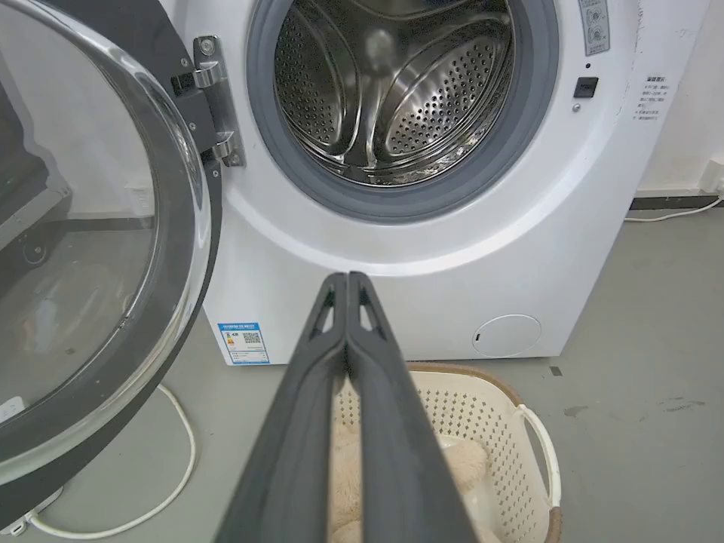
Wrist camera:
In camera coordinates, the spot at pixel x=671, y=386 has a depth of 64 cm.
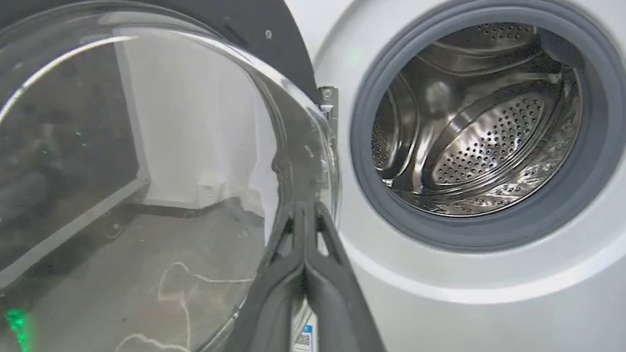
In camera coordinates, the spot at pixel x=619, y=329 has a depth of 48 cm.
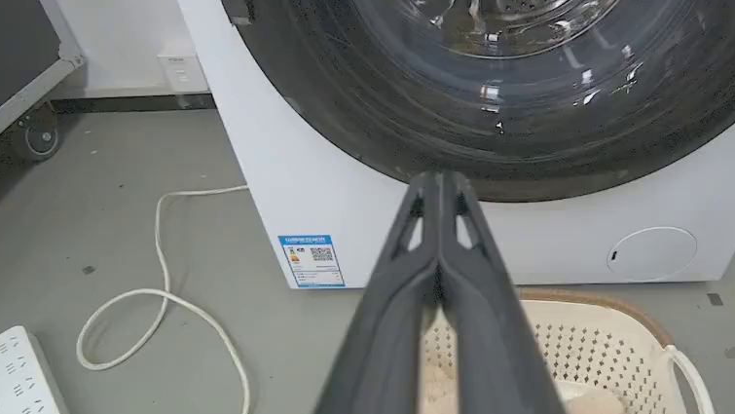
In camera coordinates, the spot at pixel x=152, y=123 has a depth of 120 cm.
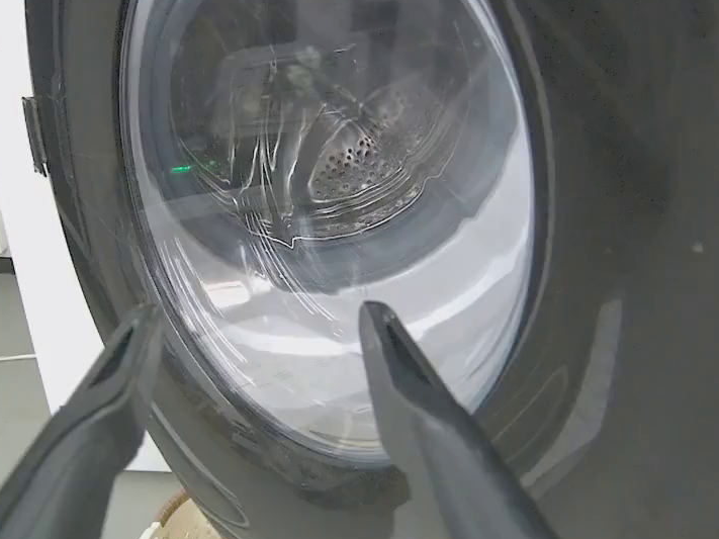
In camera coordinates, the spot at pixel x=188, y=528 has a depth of 46 cm.
